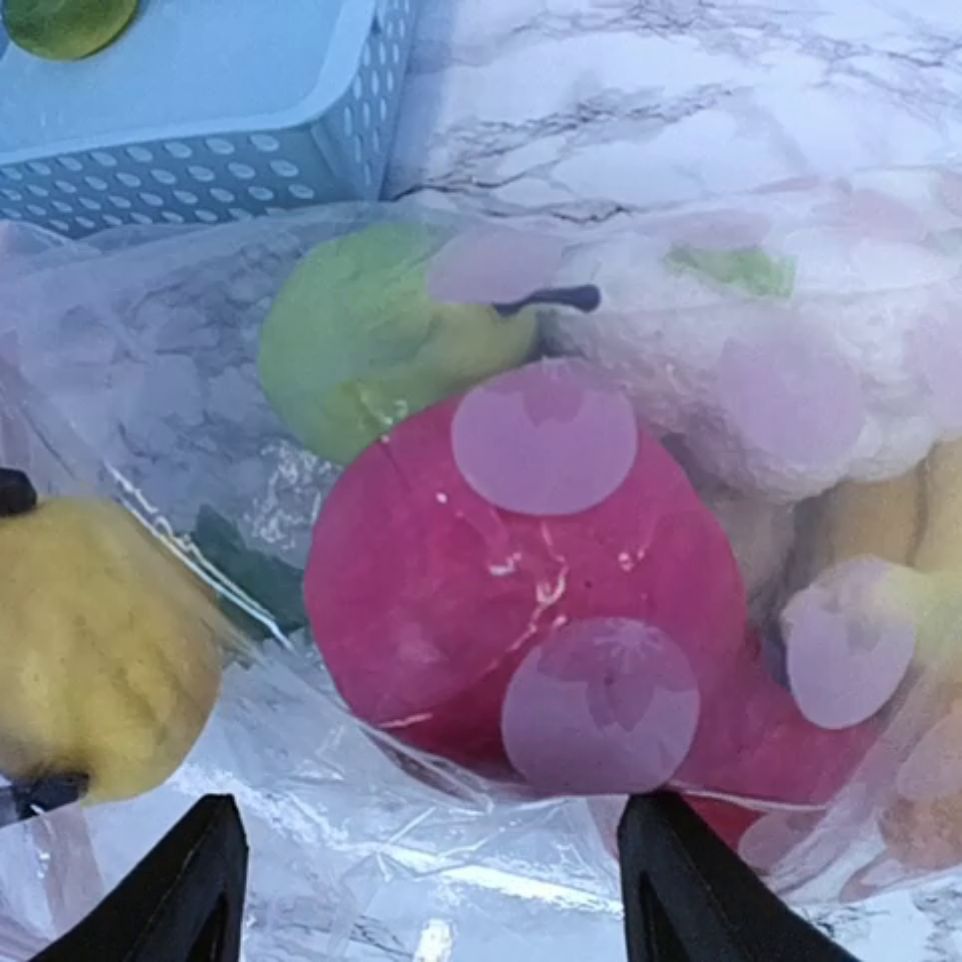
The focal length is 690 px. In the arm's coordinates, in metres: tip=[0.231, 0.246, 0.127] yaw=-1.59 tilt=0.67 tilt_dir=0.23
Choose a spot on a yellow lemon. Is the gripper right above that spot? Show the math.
Yellow lemon: pixel (35, 632)
Where the gripper would land: (496, 707)
Offset right in the image ≈ -0.072 m
Offset up in the image ≈ 0.026 m
Image right, in the arm's axes = (cos(yaw), sin(yaw)) = (cos(-1.59), sin(-1.59)) = (-0.019, -1.000)
Image up, in the arm's axes = (-sin(yaw), cos(yaw)) = (1.000, -0.019)
Move = offset right · image right + offset up · image up = -0.072 · (-0.019, -1.000) + 0.026 · (1.000, -0.019) = (0.027, 0.072) m
New position = tip + move = (0.231, 0.246) + (0.027, 0.072) = (0.258, 0.318) m
Length of the move = √(0.027² + 0.072²) = 0.077 m
Lined up (within 0.02 m)? 0.077 ≥ 0.02, so no
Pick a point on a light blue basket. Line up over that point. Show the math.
Light blue basket: pixel (193, 101)
Where the gripper would land: (496, 707)
Offset right in the image ≈ -0.129 m
Offset up in the image ≈ 0.253 m
Image right, in the arm's axes = (cos(yaw), sin(yaw)) = (cos(-1.59), sin(-1.59)) = (-0.019, -1.000)
Image up, in the arm's axes = (-sin(yaw), cos(yaw)) = (1.000, -0.019)
Move = offset right · image right + offset up · image up = -0.129 · (-0.019, -1.000) + 0.253 · (1.000, -0.019) = (0.255, 0.124) m
New position = tip + move = (0.231, 0.246) + (0.255, 0.124) = (0.486, 0.370) m
Length of the move = √(0.255² + 0.124²) = 0.284 m
Already lined up (within 0.02 m)? 0.284 ≥ 0.02, so no
